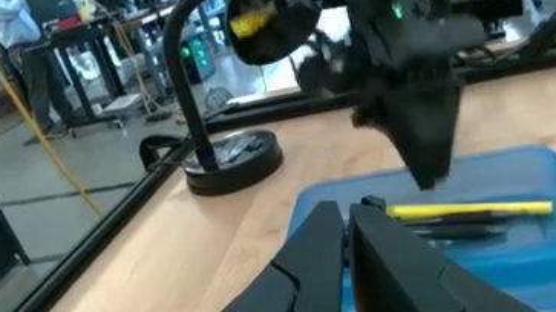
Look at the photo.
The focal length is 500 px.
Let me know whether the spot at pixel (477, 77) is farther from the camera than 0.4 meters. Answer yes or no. yes
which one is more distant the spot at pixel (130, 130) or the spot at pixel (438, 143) spot at pixel (130, 130)
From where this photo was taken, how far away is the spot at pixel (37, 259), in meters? 2.46
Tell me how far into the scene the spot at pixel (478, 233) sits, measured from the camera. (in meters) 0.37
